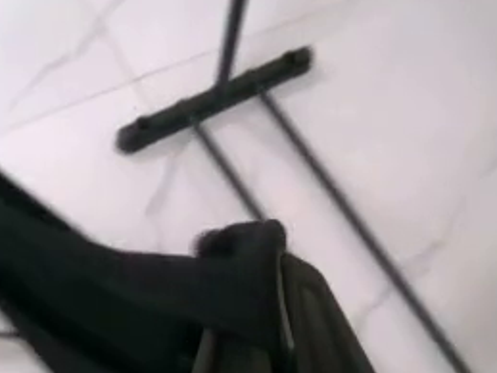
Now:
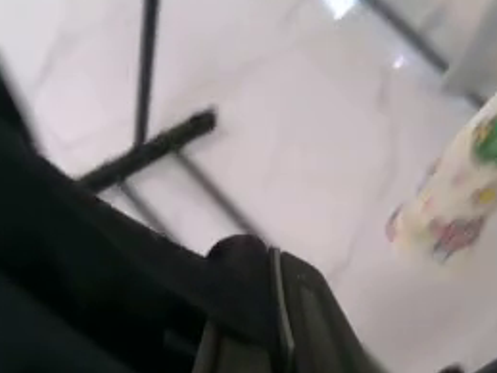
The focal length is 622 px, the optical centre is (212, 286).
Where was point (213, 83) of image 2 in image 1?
[314, 16]
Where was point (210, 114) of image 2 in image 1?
[305, 53]
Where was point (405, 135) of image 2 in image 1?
out of view
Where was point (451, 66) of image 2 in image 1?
out of view
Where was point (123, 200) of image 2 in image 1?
[198, 146]
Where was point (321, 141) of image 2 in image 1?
[430, 96]
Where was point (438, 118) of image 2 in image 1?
out of view
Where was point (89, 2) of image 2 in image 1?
out of view
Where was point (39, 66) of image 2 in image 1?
out of view
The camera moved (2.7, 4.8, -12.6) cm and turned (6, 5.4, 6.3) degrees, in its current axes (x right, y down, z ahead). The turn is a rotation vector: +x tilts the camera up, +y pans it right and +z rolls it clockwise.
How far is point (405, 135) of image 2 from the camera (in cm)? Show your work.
Same point in image 1: out of view, so can't triangulate
Depth ≈ 141.3 cm
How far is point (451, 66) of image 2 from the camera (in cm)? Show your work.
Same point in image 1: out of view, so can't triangulate
Depth ≈ 144.6 cm
